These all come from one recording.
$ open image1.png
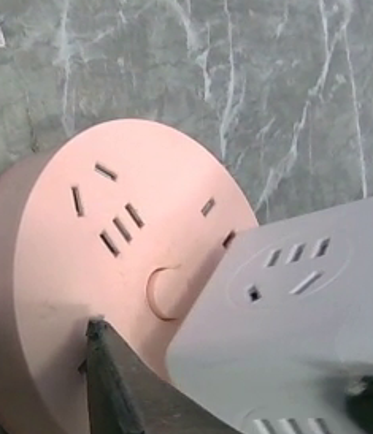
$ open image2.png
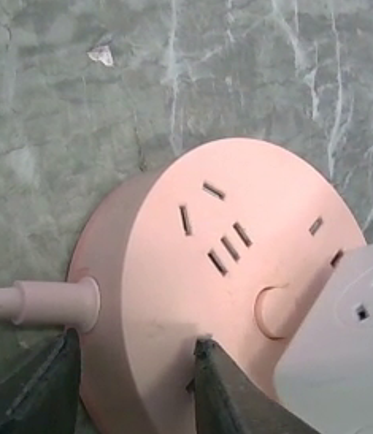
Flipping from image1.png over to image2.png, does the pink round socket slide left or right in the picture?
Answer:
right
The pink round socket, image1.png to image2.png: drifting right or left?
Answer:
right
